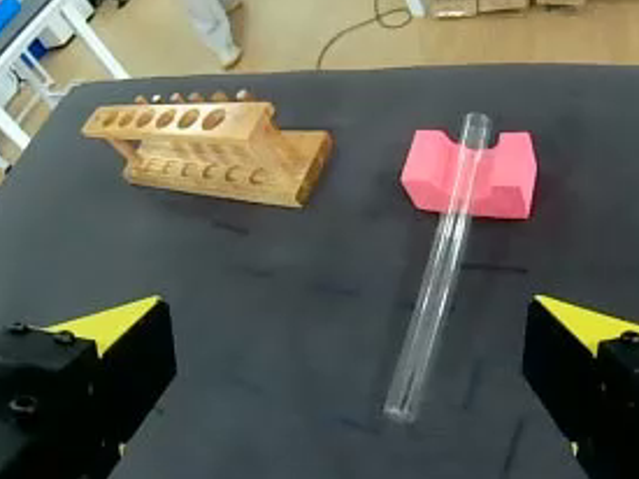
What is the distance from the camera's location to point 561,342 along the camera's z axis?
0.308ft

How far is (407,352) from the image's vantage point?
287 millimetres

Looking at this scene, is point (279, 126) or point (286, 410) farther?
point (279, 126)

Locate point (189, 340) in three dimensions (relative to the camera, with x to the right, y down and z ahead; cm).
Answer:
(-10.1, 8.2, 37.2)

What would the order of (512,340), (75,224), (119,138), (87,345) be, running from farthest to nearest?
(75,224) > (119,138) > (512,340) > (87,345)

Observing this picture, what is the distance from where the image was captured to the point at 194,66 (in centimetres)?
221.9

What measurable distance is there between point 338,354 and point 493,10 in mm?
1582

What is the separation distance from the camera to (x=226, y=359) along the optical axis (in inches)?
13.72

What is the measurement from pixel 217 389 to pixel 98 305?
17.3 cm

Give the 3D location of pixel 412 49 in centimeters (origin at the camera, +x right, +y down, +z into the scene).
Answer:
(32.4, -65.8, 160.6)

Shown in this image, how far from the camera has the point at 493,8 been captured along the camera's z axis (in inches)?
58.25

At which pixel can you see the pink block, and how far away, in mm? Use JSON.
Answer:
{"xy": [510, 182], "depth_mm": 273}

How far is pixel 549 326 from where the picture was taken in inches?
3.94

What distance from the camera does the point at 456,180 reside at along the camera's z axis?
29.8 centimetres

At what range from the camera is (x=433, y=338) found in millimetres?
282

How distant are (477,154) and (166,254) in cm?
28.3

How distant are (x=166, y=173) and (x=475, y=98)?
0.300 metres

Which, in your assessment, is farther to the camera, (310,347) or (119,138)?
(119,138)
